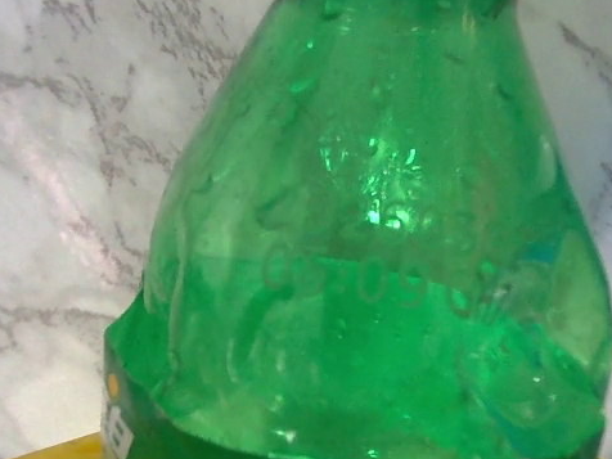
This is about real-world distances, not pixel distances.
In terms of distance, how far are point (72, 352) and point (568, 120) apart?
110 mm

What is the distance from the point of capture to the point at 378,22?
80 mm

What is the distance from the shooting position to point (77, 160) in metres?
0.10

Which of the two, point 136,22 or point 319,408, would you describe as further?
point 136,22

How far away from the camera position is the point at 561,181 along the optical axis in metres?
0.10

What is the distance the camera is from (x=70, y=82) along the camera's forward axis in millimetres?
93

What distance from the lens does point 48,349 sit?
0.10 m

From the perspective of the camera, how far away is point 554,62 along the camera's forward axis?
3.83 inches

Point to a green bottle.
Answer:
(370, 265)

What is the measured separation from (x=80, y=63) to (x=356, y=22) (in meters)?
0.05

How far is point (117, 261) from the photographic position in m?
0.10

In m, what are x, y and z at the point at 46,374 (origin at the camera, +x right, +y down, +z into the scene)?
(-0.054, 0.030, 0.103)

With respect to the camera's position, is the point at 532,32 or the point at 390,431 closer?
the point at 390,431

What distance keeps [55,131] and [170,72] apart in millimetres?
24

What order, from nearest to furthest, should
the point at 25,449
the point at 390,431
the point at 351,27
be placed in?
1. the point at 390,431
2. the point at 351,27
3. the point at 25,449

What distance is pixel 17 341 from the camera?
101mm

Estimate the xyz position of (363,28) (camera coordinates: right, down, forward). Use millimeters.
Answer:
(9, -31, 79)
